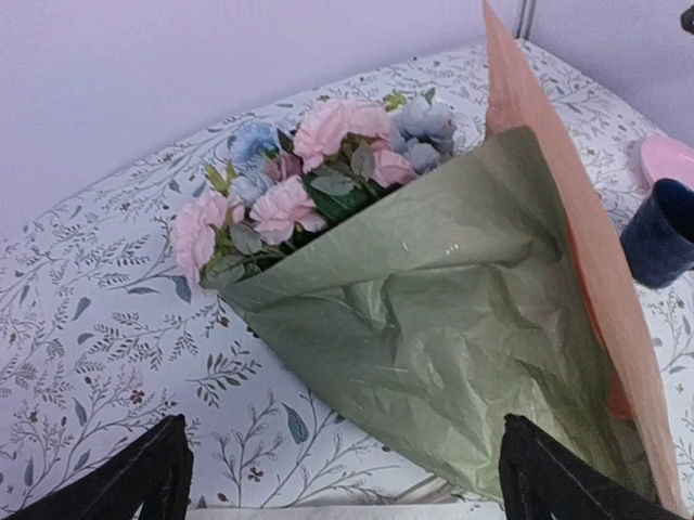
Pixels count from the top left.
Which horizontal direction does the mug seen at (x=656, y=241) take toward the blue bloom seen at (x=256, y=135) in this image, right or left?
Left.
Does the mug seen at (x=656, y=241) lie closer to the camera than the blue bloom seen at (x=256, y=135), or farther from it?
Closer.
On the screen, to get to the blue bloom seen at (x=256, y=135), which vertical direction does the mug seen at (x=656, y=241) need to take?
Up.
